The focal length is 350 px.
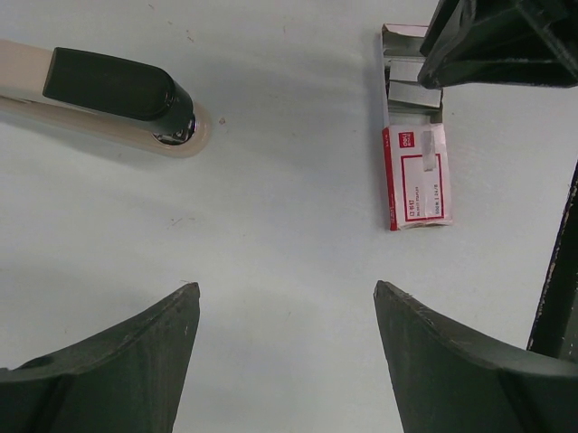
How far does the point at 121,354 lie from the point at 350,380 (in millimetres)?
188

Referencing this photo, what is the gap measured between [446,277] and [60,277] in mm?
251

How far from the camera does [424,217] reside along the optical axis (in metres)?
0.226

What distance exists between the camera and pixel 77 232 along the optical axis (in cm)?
21.9

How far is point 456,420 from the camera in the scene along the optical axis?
7.6 centimetres

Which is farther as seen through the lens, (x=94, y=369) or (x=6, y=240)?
(x=6, y=240)

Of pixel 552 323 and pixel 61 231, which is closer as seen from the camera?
pixel 61 231

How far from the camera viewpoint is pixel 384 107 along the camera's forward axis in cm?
22.9

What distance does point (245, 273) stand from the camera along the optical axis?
227 mm

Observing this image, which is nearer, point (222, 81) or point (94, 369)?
point (94, 369)

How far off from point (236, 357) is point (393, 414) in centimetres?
11.3

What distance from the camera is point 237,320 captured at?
227 mm

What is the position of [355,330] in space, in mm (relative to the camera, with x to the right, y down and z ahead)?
(44, 76, 233)

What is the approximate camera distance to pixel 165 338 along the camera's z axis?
0.107 meters

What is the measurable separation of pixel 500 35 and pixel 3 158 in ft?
0.912

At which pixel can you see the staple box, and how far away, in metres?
(416, 176), 0.225 metres

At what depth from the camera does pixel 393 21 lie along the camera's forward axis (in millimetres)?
235

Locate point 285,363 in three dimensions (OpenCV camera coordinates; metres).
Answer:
(-0.002, 0.096, 0.229)
